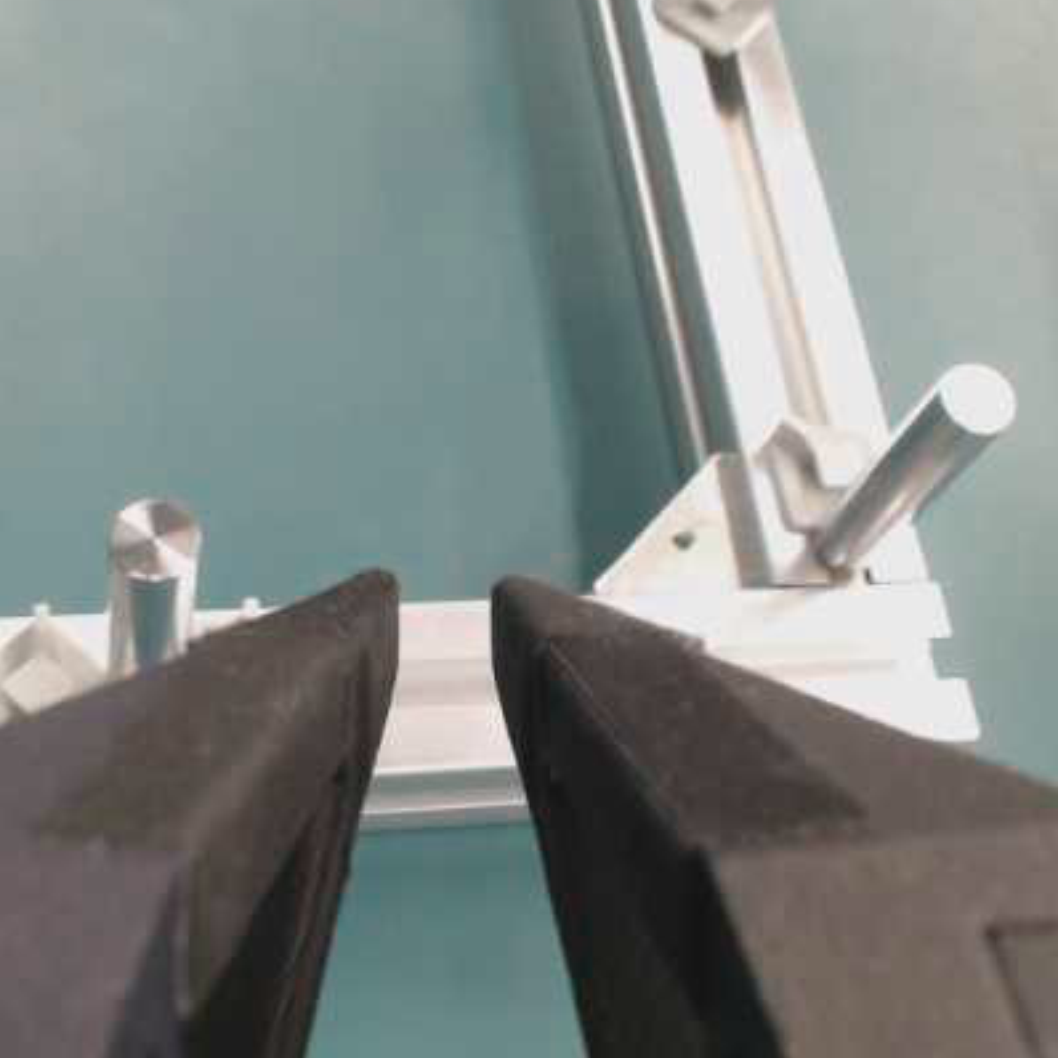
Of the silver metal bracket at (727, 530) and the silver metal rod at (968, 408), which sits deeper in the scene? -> the silver metal bracket
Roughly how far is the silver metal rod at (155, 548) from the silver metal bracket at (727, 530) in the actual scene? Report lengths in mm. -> 127 millimeters
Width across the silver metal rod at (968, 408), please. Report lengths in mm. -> 11 millimeters
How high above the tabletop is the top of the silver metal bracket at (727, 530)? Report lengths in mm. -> 29 millimeters
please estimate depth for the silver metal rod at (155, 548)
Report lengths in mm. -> 222 millimeters
